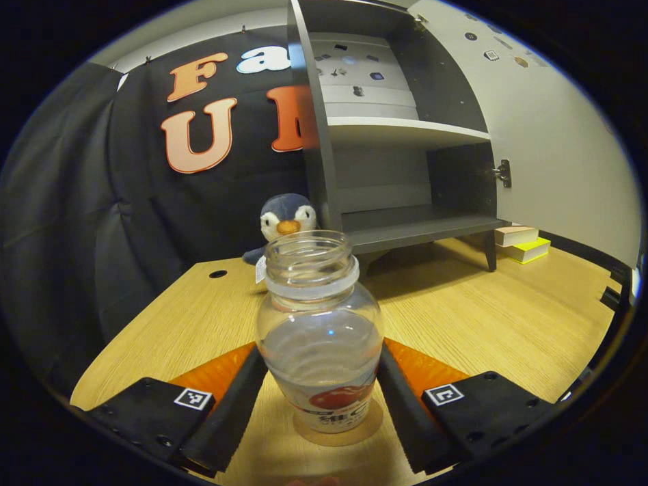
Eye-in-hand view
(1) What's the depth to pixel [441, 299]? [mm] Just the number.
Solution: 341
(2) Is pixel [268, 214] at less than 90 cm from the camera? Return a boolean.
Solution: true
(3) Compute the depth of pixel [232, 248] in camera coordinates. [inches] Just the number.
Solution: 30.6
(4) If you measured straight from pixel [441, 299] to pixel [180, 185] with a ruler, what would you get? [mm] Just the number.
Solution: 910
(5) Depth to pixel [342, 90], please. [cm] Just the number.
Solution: 49.2
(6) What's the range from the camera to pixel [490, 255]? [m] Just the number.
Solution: 0.370
